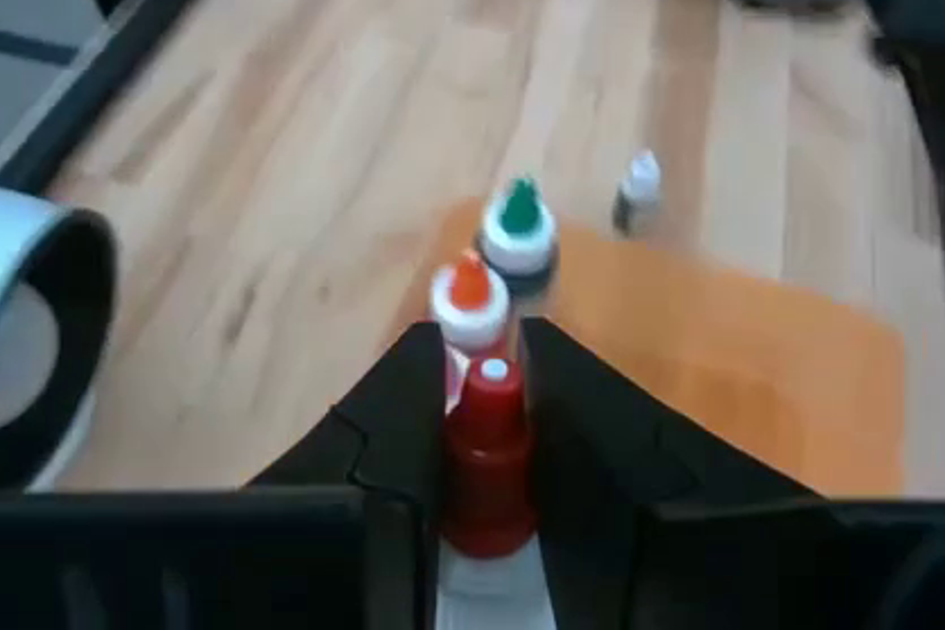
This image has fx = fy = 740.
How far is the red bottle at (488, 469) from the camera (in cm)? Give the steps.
Actual span ≈ 2.5 cm
Edges: (488, 357), (488, 556)
Apparent span = 556 − 357 = 199 px
Distance from the camera = focal length × actual span / apparent span = 740 × 2.5 / 199 = 9.3 cm
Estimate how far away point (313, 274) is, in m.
0.383
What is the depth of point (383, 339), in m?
0.360
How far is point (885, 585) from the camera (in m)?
0.035
